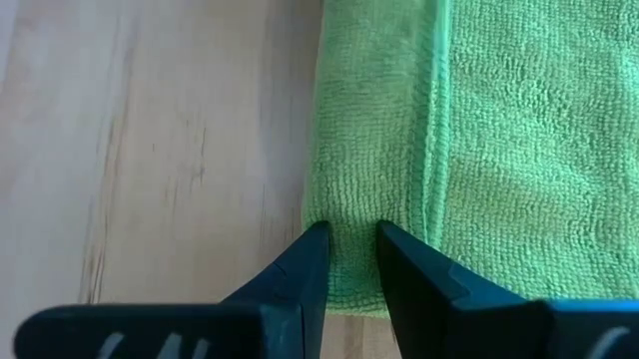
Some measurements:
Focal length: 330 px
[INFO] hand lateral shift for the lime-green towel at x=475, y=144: 4.1 centimetres to the right
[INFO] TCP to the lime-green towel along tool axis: 1.1 centimetres
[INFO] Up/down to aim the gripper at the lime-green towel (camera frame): up
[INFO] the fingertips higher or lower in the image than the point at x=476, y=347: higher
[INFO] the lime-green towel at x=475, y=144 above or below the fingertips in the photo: above
